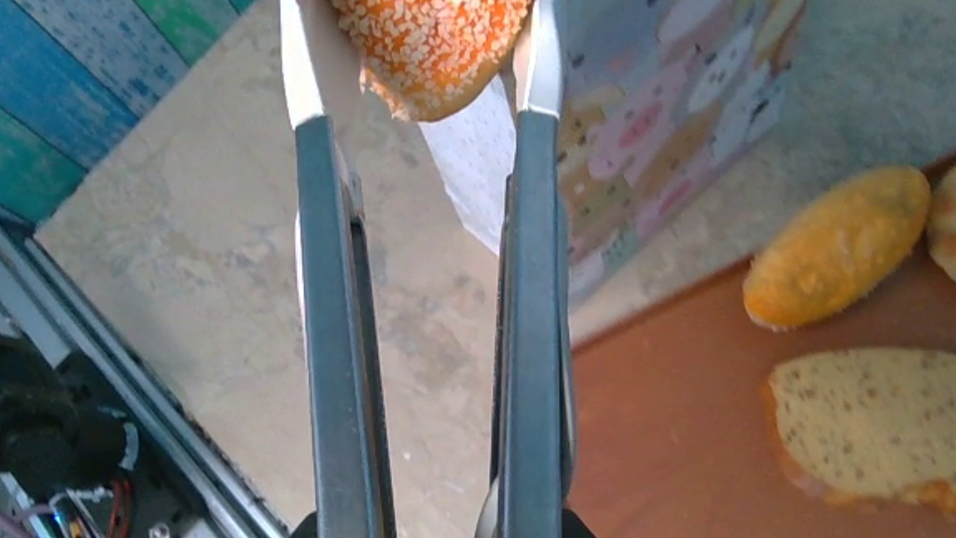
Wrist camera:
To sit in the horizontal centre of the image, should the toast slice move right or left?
Left
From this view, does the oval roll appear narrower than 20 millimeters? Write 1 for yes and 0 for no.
0
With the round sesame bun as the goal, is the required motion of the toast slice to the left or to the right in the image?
Left
